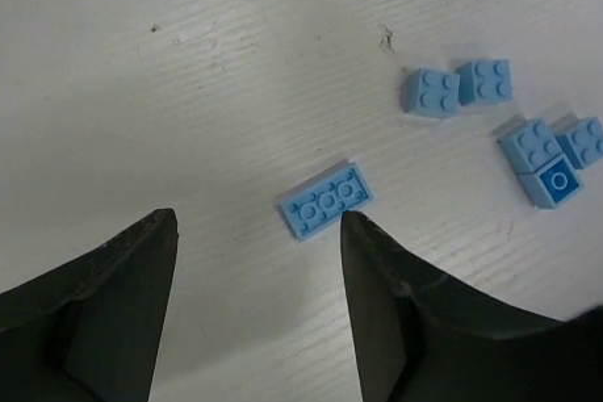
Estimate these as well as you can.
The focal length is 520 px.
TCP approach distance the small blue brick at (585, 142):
5.0 cm
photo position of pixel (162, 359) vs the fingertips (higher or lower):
lower
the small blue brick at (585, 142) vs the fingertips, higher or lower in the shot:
higher
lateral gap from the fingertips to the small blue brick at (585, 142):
right 12.3 cm
